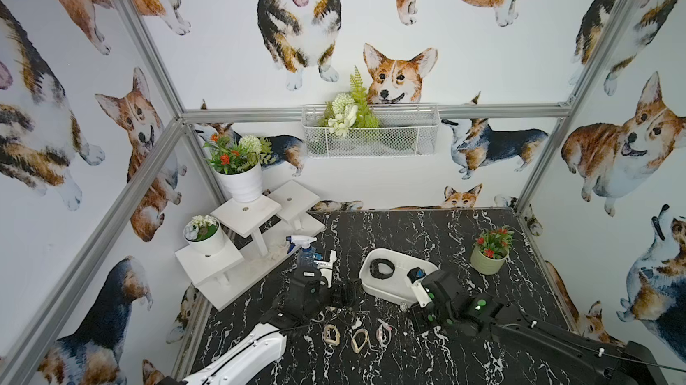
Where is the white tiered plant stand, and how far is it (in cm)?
(262, 225), 91.3 cm
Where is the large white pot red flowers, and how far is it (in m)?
(237, 164), 0.853 m
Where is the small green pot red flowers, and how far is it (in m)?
(490, 251), 0.980 m
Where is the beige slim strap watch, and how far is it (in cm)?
(358, 349), 85.9 cm
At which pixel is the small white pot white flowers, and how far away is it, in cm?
(204, 234), 85.9 cm
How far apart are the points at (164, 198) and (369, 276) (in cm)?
65.7
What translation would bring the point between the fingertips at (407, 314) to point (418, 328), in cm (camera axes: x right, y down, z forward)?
1.1, 0.4, -11.1
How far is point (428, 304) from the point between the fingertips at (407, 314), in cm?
11.6
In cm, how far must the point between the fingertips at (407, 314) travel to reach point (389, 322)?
12.9
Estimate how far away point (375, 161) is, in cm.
110.9
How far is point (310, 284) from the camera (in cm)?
63.6
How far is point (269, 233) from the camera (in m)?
1.162
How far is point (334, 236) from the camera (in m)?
1.162
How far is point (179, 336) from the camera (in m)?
0.953
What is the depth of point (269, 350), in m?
0.548
